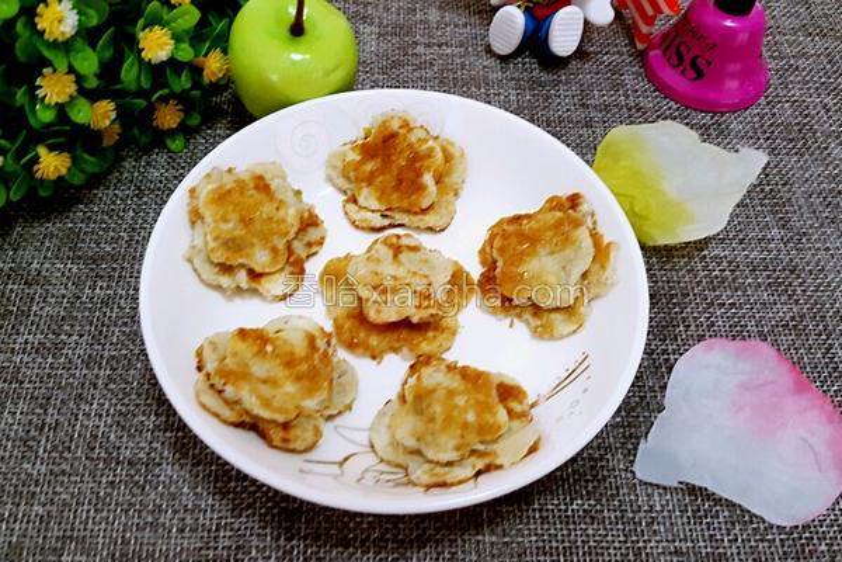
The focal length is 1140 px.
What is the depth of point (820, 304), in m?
0.53
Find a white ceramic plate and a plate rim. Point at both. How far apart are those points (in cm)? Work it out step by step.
White ceramic plate: pixel (477, 343), depth ≈ 49.9 cm
Plate rim: pixel (395, 506), depth ≈ 42.2 cm
Offset across the image ≈ 6.6 cm
Depth offset = 49.9 - 42.2 = 7.7 cm
Total distance = sqrt(offset across the image^2 + depth offset^2) = sqrt(6.6^2 + 7.7^2) = 10.1 cm
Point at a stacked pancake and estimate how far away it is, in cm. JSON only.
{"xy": [453, 423], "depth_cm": 44.2}
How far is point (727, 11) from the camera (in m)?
0.56
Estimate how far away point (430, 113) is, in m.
0.54
